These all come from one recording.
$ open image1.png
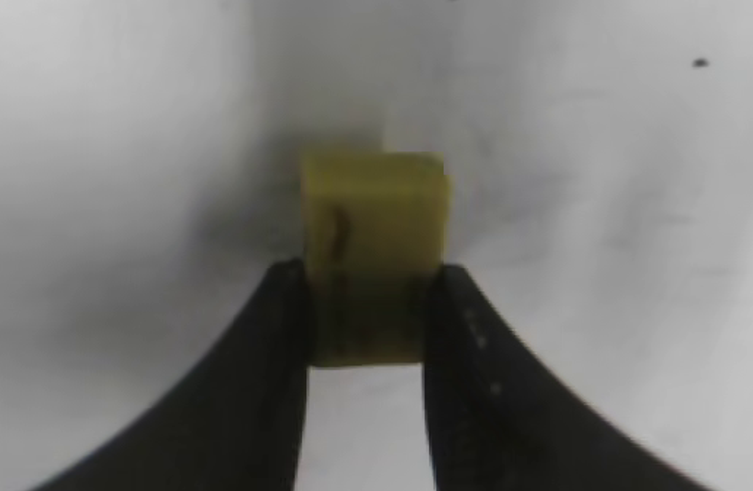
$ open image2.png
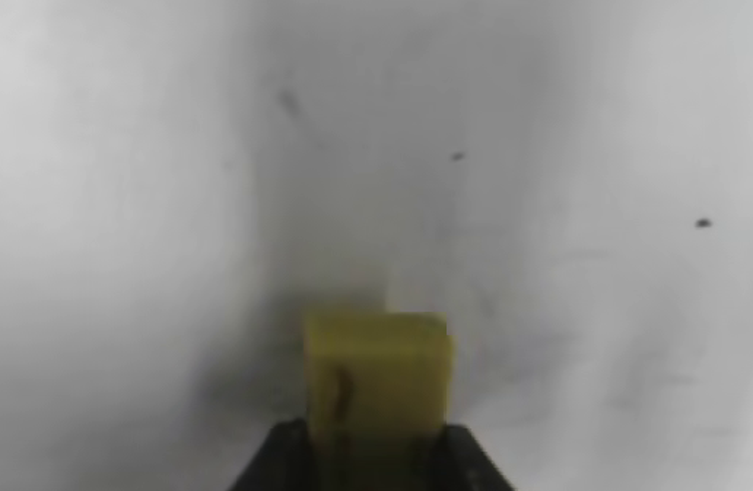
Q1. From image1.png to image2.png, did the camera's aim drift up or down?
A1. Up.

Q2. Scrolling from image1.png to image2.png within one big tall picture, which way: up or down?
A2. Up.

